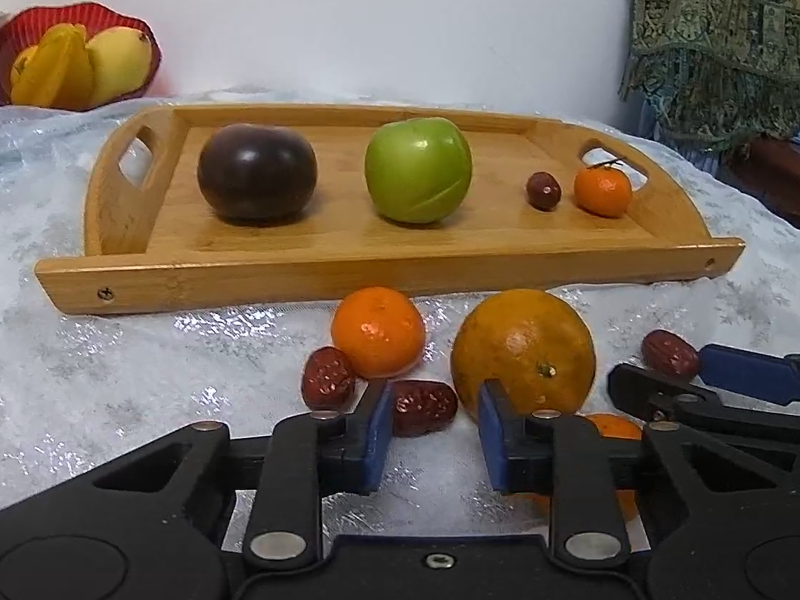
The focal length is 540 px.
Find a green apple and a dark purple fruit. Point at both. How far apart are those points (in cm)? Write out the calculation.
Green apple: pixel (418, 171), depth ≈ 27.1 cm
Dark purple fruit: pixel (256, 172), depth ≈ 25.6 cm
Offset across the image ≈ 8.1 cm
Depth offset = 27.1 − 25.6 = 1.5 cm
Total distance = √(offset across the image² + depth offset²) = √(8.1² + 1.5²) = 8.2 cm
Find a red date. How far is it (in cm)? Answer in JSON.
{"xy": [543, 190], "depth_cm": 33.9}
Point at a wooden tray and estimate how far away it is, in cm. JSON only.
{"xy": [370, 268], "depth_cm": 23.0}
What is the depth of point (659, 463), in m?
0.082
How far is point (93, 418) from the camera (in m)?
0.160
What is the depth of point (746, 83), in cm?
77.6
